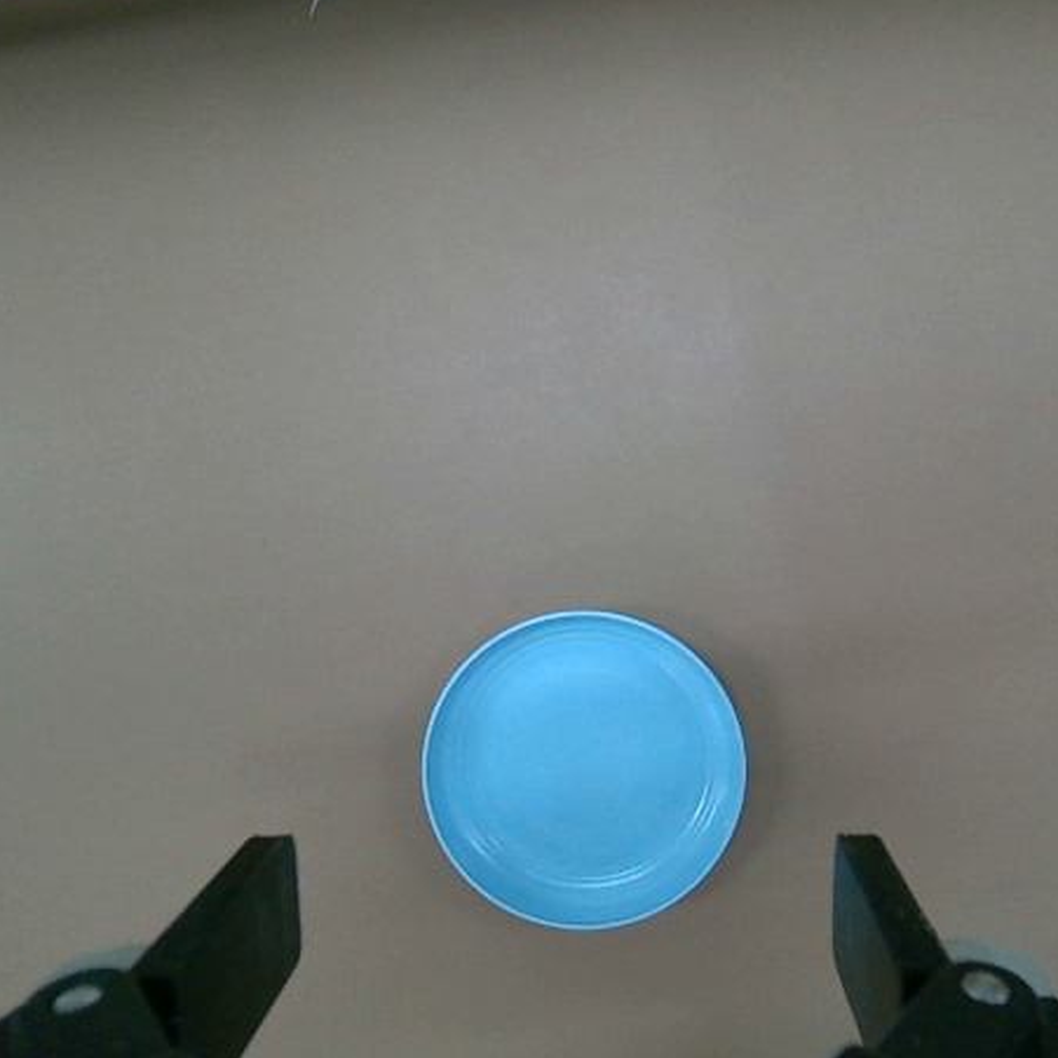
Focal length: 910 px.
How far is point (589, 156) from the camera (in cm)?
56.7
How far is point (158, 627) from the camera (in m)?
0.574
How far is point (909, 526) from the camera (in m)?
0.575
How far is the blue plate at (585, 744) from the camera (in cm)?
56.1
